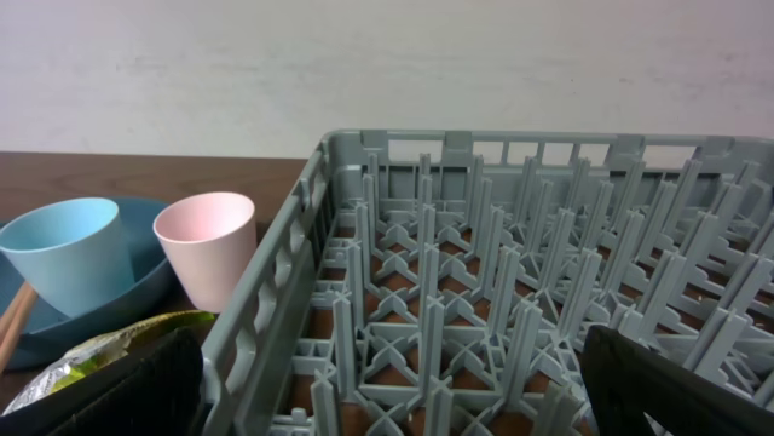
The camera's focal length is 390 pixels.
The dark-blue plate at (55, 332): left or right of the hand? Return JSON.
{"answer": "left"}
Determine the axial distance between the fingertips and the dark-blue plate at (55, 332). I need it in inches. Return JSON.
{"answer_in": 5.1}
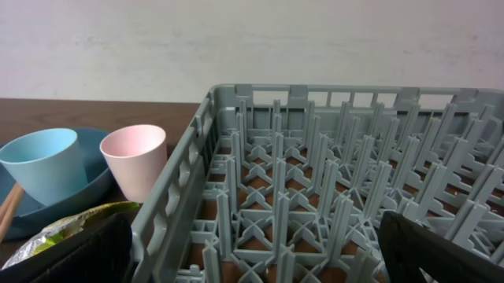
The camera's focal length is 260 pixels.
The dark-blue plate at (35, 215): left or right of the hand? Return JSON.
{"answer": "left"}
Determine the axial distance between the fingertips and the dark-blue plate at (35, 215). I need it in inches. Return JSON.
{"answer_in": 5.1}
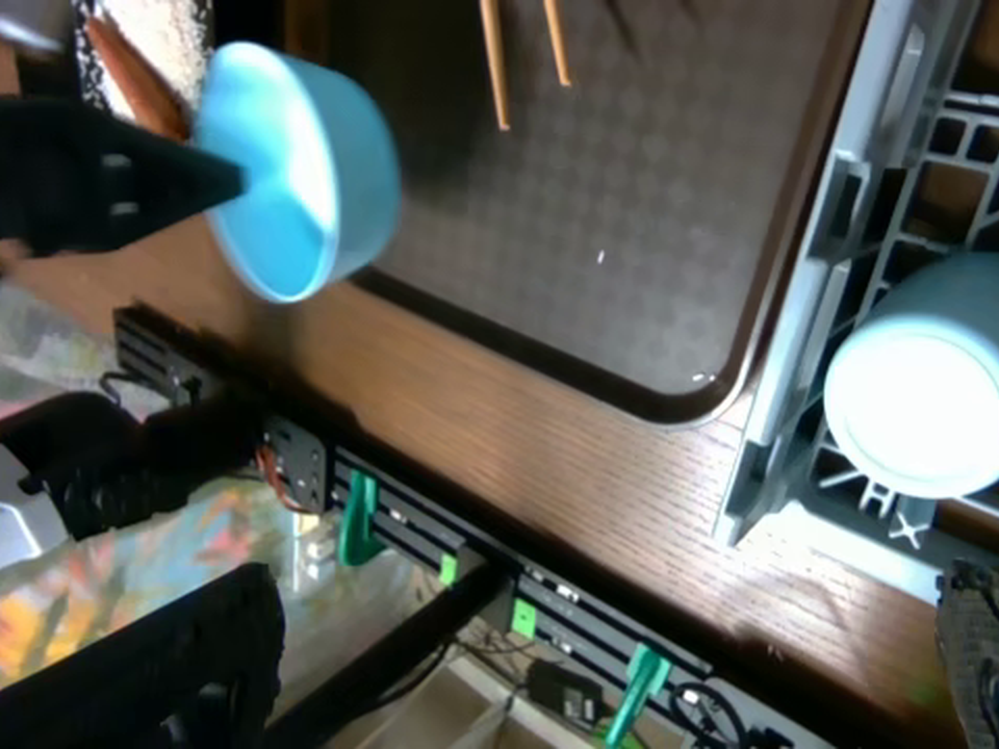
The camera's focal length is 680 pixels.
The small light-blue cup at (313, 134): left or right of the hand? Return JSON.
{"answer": "left"}
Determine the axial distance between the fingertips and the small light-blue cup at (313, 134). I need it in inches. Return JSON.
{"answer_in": 9.2}
